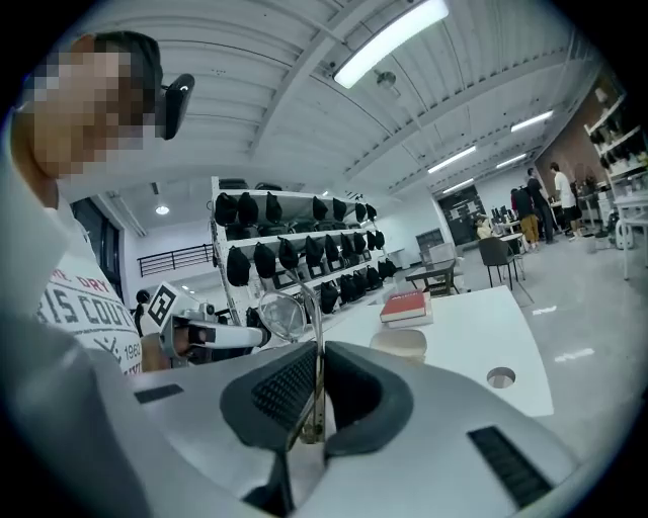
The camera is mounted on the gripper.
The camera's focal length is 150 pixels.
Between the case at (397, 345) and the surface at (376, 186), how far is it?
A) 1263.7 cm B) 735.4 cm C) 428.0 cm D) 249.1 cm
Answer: C
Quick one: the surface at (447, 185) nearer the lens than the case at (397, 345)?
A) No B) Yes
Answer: A
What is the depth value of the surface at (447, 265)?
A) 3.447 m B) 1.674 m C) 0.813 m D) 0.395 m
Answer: B
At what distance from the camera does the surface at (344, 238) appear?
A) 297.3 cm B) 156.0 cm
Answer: B
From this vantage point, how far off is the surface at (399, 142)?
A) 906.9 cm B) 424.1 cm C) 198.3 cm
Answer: C
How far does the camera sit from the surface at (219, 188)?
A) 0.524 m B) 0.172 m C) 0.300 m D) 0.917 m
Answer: D
